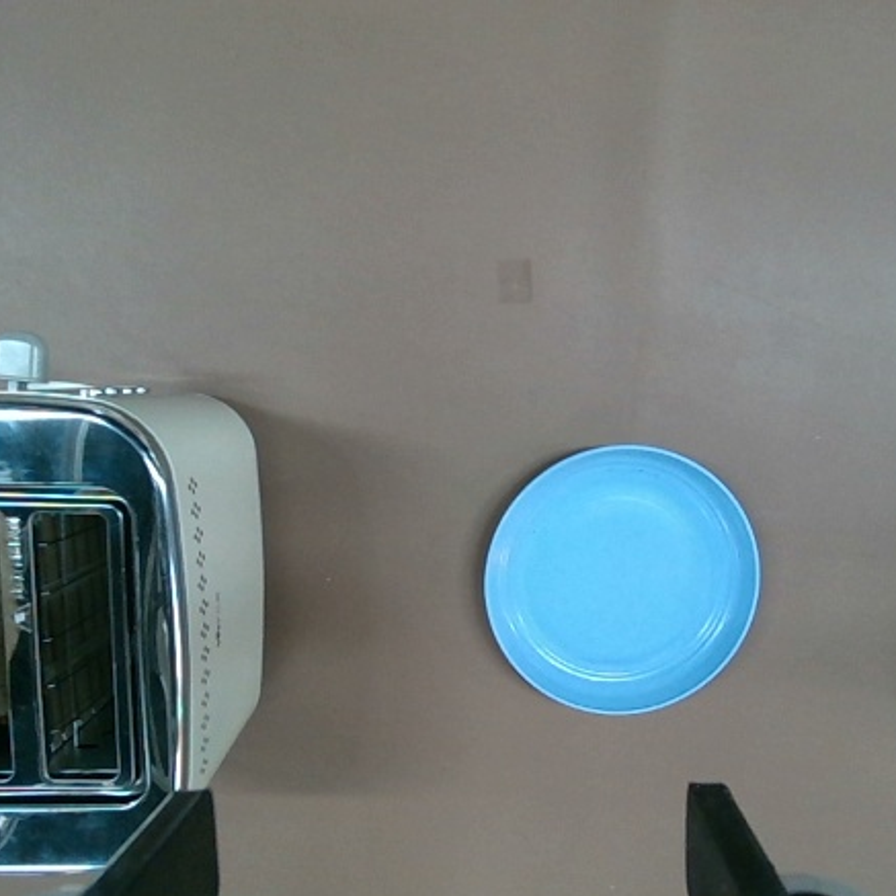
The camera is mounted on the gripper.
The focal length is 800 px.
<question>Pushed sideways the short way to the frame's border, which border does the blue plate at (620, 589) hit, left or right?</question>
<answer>right</answer>
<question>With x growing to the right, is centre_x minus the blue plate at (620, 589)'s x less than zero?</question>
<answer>yes</answer>
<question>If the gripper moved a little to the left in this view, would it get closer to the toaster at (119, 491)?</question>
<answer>yes</answer>
